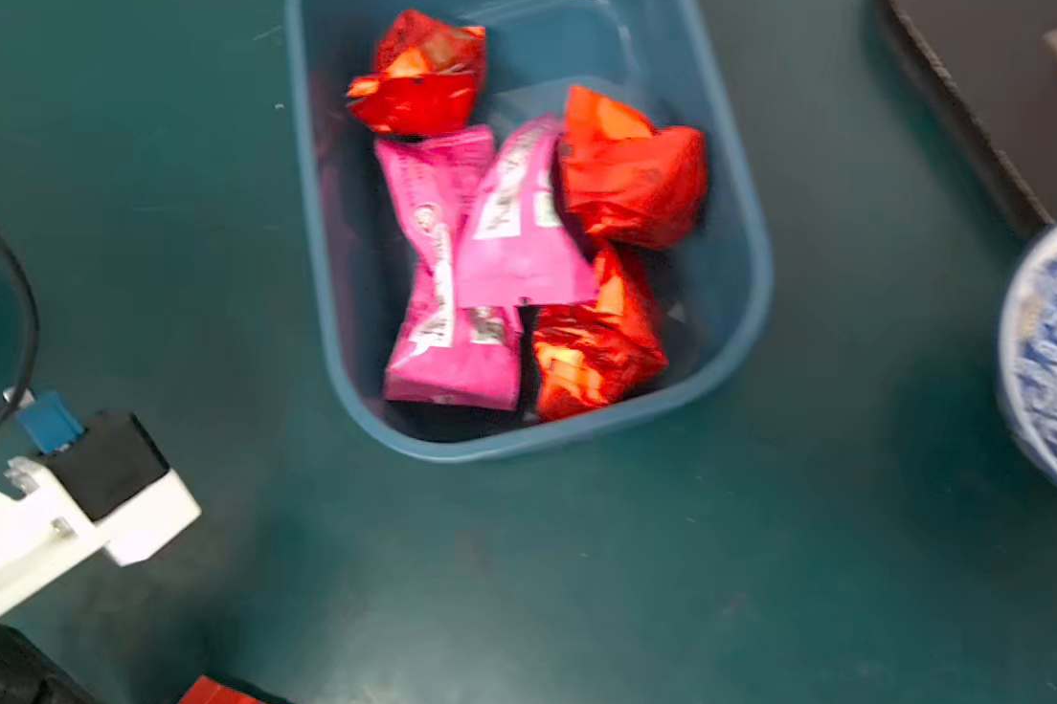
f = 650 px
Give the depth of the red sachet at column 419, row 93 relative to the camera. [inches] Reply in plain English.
The depth of the red sachet at column 419, row 93 is 11.4 in.
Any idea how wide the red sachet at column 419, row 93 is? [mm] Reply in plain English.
For the red sachet at column 419, row 93, the width is 49 mm.
